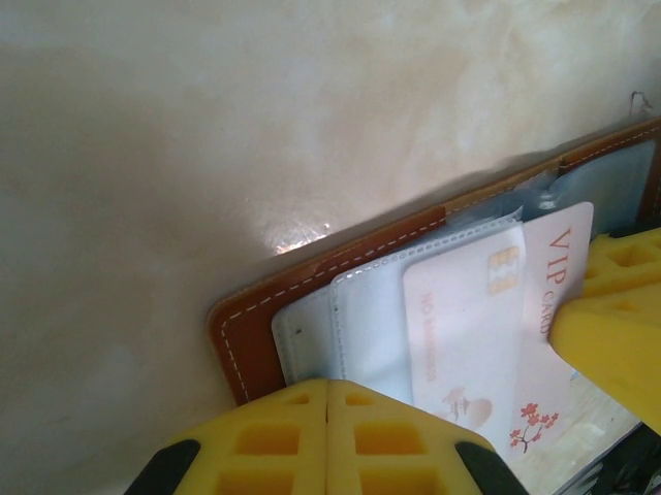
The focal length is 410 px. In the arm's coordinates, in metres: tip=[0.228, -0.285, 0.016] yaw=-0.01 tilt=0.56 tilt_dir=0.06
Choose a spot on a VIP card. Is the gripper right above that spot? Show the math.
VIP card: at (558, 268)
Spot straight below the gripper: (317, 387)
Error right in the picture ≈ 0.063 m
Error up in the picture ≈ 0.023 m
Picture right, in the arm's axes = (cos(yaw), sin(yaw)) = (cos(-0.01), sin(-0.01)) = (1.000, -0.010)
Picture up, in the arm's axes = (-sin(yaw), cos(yaw)) = (0.010, 1.000)
Move = error right * picture right + error up * picture up = 0.063 * (1.000, -0.010) + 0.023 * (0.010, 1.000) = (0.063, 0.022) m
Goal = tip + move = (0.228, -0.285) + (0.063, 0.022) = (0.291, -0.263) m
Distance to move = sqrt(0.063^2 + 0.022^2) = 0.067 m
Lined up (within 0.02 m)? 0.067 >= 0.02, so no
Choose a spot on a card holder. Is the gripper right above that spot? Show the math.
Card holder: at (243, 341)
Spot straight below the gripper: (317, 387)
Error right in the picture ≈ -0.017 m
Error up in the picture ≈ 0.022 m
Picture right, in the arm's axes = (cos(yaw), sin(yaw)) = (cos(-0.01), sin(-0.01)) = (1.000, -0.010)
Picture up, in the arm's axes = (-sin(yaw), cos(yaw)) = (0.010, 1.000)
Move = error right * picture right + error up * picture up = -0.017 * (1.000, -0.010) + 0.022 * (0.010, 1.000) = (-0.017, 0.022) m
Goal = tip + move = (0.228, -0.285) + (-0.017, 0.022) = (0.211, -0.263) m
Distance to move = sqrt((-0.017)^2 + 0.022^2) = 0.028 m
Lined up (within 0.02 m)? 0.028 >= 0.02, so no
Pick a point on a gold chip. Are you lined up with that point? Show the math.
Gold chip: at (503, 270)
Spot straight below the gripper: (317, 387)
Error right in the picture ≈ 0.043 m
Error up in the picture ≈ 0.026 m
Picture right, in the arm's axes = (cos(yaw), sin(yaw)) = (cos(-0.01), sin(-0.01)) = (1.000, -0.010)
Picture up, in the arm's axes = (-sin(yaw), cos(yaw)) = (0.010, 1.000)
Move = error right * picture right + error up * picture up = 0.043 * (1.000, -0.010) + 0.026 * (0.010, 1.000) = (0.043, 0.026) m
Goal = tip + move = (0.228, -0.285) + (0.043, 0.026) = (0.271, -0.259) m
Distance to move = sqrt(0.043^2 + 0.026^2) = 0.050 m
Lined up (within 0.02 m)? 0.050 >= 0.02, so no
